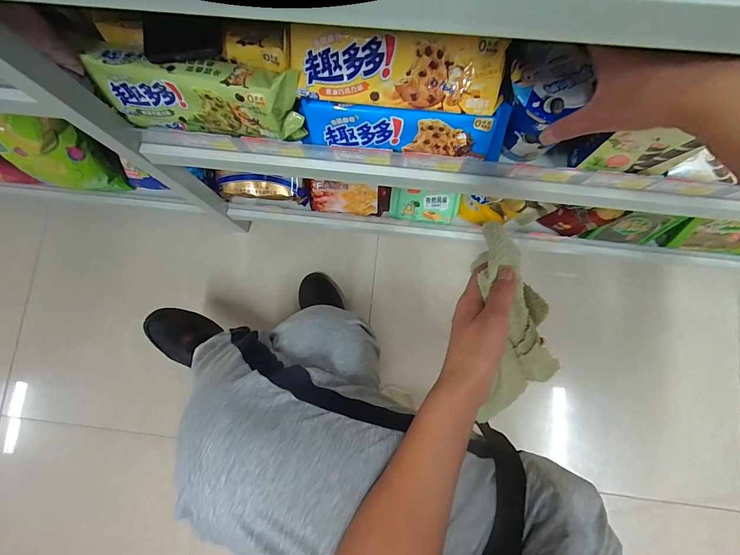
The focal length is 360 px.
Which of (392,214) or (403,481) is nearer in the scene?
(403,481)

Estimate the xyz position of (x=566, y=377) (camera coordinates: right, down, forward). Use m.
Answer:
(0.430, 0.218, 0.782)

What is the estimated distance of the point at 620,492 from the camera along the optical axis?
0.757 meters

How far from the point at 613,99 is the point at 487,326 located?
0.198 meters

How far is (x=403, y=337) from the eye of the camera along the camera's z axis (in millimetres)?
814

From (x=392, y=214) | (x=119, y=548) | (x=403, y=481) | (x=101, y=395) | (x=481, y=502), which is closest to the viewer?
(x=403, y=481)

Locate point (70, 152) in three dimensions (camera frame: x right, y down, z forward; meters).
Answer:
(-0.519, -0.217, 0.621)

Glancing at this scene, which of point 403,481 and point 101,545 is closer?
point 403,481

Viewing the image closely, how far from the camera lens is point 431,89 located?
0.354 meters

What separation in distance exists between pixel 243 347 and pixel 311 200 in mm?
401

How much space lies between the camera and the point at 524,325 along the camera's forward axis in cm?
30.7

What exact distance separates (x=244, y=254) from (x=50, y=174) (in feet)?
1.229

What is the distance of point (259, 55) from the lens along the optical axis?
1.183ft

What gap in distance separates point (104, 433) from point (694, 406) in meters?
1.354

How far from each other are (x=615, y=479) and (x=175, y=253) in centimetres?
115.3

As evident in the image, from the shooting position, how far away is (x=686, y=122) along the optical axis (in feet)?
0.782

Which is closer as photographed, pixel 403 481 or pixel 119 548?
pixel 403 481

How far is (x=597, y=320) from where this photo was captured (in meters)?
0.796

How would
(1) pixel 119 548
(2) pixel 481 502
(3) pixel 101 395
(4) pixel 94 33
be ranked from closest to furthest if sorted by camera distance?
(2) pixel 481 502 → (4) pixel 94 33 → (3) pixel 101 395 → (1) pixel 119 548

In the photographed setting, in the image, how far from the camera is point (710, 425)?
768 mm

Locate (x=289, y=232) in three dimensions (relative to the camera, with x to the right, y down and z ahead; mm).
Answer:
(-191, -107, 850)

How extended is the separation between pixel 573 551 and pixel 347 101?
450 mm

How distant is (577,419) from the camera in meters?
0.776
